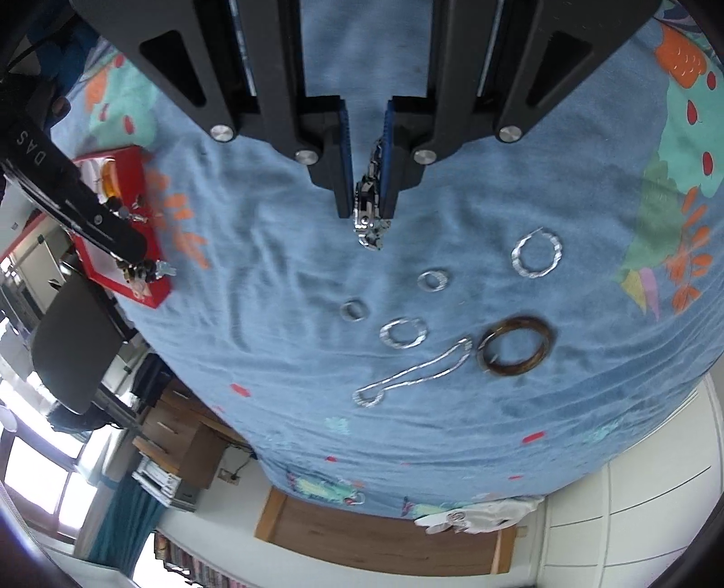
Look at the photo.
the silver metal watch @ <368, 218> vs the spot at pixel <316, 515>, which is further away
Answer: spot at pixel <316, 515>
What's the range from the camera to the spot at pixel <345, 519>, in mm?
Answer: 1178
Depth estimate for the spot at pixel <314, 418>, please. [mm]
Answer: 461
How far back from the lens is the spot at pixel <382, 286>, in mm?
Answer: 224
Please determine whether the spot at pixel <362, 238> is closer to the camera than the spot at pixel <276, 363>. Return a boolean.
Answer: true
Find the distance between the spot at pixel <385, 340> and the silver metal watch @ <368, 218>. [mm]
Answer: 171
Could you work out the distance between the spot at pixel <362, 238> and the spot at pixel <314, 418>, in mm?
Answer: 442
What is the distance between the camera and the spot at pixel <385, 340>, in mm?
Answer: 264
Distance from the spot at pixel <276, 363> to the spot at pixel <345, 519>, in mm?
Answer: 1506
